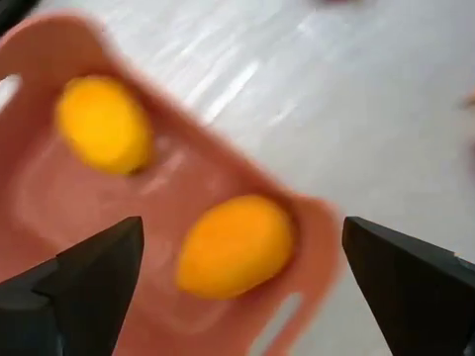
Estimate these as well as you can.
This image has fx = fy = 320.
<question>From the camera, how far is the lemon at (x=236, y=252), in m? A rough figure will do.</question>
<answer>0.18m</answer>
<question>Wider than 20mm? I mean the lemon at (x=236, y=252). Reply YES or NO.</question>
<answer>YES</answer>
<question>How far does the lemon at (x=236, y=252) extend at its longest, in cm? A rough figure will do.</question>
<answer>8cm</answer>
